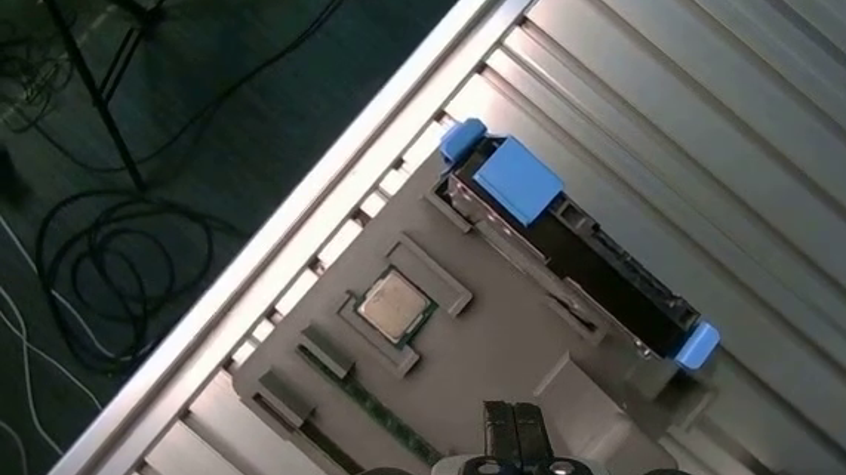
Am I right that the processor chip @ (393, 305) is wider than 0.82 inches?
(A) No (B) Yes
B
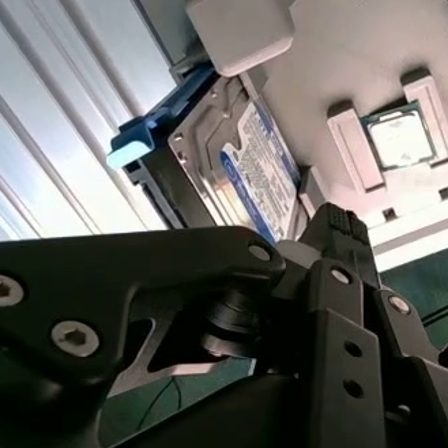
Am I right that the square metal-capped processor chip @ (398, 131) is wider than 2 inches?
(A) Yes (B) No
B
